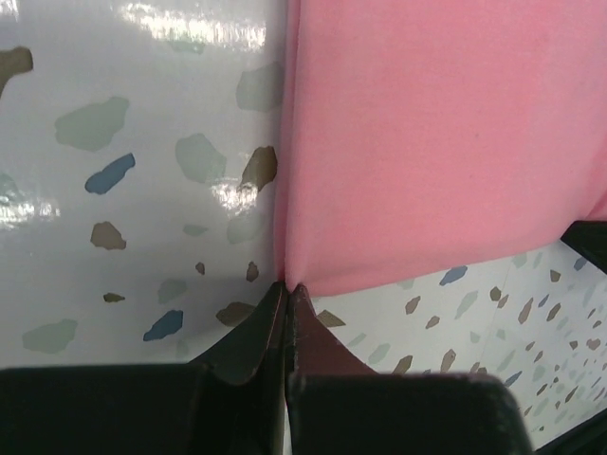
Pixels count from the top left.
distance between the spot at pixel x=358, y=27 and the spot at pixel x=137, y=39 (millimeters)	67
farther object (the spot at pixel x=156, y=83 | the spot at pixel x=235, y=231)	spot at pixel x=235, y=231
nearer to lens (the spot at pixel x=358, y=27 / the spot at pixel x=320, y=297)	spot at pixel x=358, y=27
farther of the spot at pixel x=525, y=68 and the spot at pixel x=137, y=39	spot at pixel x=525, y=68
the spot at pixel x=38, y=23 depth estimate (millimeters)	89
